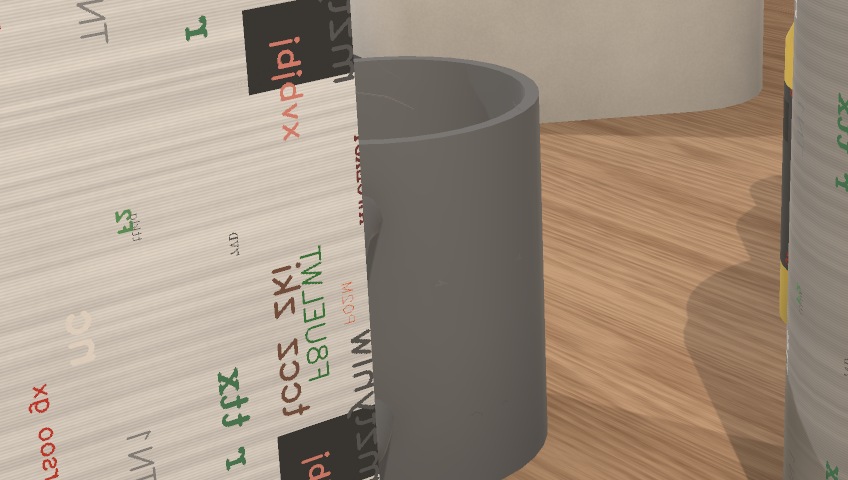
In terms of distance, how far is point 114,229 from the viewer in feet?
0.76

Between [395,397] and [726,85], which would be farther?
[726,85]

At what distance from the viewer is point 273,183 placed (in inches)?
9.55

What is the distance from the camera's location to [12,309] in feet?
0.74

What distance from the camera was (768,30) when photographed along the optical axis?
0.76 metres

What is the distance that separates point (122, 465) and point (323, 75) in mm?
58

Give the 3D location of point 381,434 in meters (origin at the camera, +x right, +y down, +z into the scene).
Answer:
(-0.009, 0.039, 0.370)

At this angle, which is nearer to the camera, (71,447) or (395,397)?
(71,447)

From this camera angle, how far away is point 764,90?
0.67 meters

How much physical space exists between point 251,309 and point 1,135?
4.4 cm

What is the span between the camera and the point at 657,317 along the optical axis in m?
0.48

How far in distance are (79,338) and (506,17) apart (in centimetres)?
41.6

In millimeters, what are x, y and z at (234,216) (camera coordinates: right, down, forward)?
(-25, -3, 240)

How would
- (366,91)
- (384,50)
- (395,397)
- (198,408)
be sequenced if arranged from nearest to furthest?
(198,408) → (395,397) → (366,91) → (384,50)

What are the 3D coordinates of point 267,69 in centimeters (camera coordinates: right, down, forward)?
(-2.0, -2.2, 23.7)

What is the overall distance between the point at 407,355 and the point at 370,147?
46 mm

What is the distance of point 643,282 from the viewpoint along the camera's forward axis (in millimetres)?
500

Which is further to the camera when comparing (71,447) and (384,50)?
(384,50)

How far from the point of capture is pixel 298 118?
0.795 ft

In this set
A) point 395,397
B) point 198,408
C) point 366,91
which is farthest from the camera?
point 366,91

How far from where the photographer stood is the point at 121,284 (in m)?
0.23

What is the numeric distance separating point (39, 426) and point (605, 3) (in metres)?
0.43

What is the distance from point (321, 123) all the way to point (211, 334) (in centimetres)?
3.2
